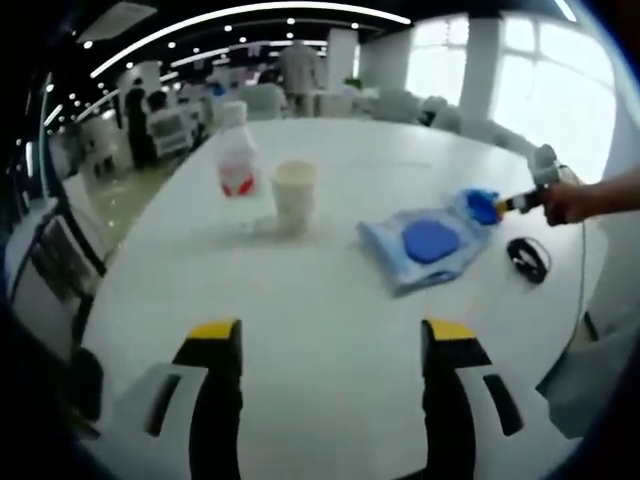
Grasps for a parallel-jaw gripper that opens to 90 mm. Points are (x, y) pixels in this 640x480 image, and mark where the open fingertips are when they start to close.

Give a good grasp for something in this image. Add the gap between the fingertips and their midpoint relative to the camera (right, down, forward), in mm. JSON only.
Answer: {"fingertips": [[264, 193], [323, 189]], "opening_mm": 82, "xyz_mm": [-47, -60, 284]}

